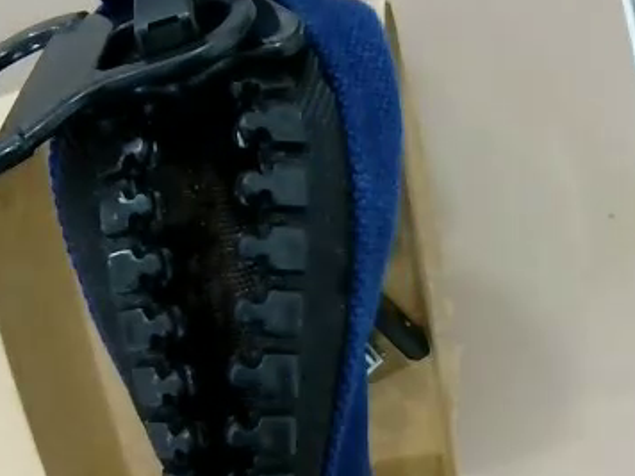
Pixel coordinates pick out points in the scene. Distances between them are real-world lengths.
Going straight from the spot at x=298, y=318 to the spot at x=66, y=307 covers 0.27 m.
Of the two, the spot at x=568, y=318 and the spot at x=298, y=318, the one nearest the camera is the spot at x=298, y=318.
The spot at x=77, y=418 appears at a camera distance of 0.30 m.
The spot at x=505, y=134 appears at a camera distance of 0.32 m.
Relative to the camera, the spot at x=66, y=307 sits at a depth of 0.32 m.
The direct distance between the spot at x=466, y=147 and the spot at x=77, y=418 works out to 0.24 m.
